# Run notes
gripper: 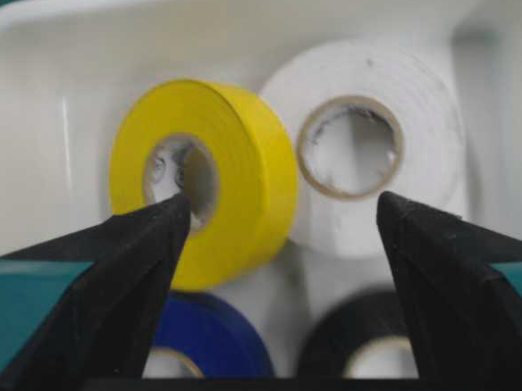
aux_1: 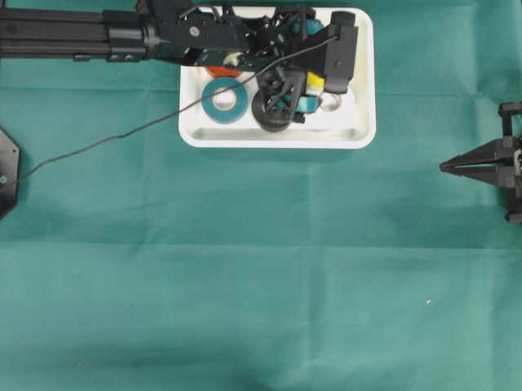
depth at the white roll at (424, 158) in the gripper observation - 188 mm
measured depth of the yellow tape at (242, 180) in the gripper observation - 179 mm
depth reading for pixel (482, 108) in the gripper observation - 203 mm
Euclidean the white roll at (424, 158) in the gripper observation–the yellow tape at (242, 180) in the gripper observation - 61 mm
